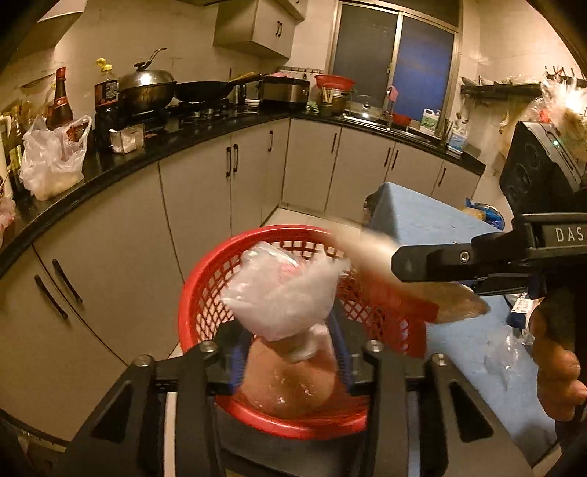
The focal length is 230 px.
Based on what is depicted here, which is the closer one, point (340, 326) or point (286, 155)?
point (340, 326)

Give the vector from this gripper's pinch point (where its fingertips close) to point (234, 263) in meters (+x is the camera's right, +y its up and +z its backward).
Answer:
(-0.058, 0.015, -0.095)

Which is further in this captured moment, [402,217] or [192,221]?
[192,221]

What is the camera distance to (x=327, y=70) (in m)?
1.516

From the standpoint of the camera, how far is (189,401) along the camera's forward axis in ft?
0.163

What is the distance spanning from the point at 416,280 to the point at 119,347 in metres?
0.742

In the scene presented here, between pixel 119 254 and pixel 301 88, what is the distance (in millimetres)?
1428

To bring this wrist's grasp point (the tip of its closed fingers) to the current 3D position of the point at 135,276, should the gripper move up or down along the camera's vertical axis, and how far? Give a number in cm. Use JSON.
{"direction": "down", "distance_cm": 5.3}

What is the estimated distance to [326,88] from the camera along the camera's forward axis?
4.245 ft

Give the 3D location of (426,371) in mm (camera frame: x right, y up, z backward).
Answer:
(51, -48, -64)

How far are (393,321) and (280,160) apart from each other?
4.688 feet

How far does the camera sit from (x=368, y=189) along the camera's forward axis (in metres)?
1.502

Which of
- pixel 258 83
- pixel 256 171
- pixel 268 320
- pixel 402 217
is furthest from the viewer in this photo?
pixel 258 83

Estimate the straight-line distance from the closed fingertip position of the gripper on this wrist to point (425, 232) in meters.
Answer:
0.389

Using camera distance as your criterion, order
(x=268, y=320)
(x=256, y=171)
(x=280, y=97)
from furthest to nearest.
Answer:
(x=280, y=97)
(x=256, y=171)
(x=268, y=320)

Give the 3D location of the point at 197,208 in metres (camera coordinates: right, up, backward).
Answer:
(-0.338, 0.129, -0.751)

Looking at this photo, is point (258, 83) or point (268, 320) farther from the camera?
point (258, 83)

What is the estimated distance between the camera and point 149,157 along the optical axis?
0.447 metres

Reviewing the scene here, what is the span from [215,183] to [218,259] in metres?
0.695

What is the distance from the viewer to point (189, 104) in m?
0.843

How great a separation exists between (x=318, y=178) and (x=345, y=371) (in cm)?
160.5

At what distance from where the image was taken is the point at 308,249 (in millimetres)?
258

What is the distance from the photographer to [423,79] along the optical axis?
4.312 feet

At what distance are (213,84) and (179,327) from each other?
3.322ft

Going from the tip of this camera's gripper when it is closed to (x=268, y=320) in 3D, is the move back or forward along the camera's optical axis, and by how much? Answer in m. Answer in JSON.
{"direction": "back", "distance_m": 0.051}

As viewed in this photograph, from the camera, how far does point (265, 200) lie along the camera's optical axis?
4.680ft

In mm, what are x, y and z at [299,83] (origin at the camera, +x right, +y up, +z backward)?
(51, 1065, -1213)
